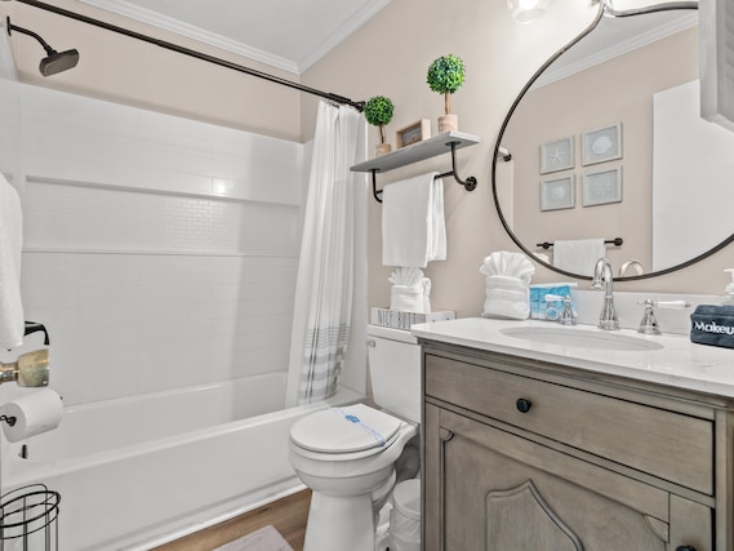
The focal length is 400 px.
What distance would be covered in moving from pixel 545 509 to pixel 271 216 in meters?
2.40

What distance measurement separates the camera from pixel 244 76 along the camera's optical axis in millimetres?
2749

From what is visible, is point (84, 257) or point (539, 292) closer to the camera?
point (539, 292)

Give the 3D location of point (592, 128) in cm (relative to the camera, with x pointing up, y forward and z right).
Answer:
(48, 134, 73)

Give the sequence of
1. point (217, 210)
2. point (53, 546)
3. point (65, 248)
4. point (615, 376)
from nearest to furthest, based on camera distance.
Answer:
point (615, 376) < point (53, 546) < point (65, 248) < point (217, 210)

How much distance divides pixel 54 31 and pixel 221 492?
99.6 inches

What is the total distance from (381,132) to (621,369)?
167 centimetres

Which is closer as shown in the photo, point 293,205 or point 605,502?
point 605,502

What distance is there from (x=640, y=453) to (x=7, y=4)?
3.10 m

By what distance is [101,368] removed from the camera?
7.09 feet

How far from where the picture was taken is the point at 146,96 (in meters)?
2.39

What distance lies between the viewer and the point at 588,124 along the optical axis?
135 cm

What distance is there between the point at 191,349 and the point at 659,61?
2552 mm

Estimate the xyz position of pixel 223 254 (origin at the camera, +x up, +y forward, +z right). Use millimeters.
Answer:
(135, 2597, -939)

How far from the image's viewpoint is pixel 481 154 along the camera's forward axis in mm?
1688

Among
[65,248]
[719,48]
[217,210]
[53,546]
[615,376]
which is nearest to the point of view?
[719,48]

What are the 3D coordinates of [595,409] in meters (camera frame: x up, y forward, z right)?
(-0.26, 0.81, 0.45)

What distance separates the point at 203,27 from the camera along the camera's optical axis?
8.19 feet

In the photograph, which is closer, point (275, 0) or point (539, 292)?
point (539, 292)

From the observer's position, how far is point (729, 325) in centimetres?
90

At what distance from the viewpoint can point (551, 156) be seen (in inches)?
56.9

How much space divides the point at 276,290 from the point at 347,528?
5.66 ft

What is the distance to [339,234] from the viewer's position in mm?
2283
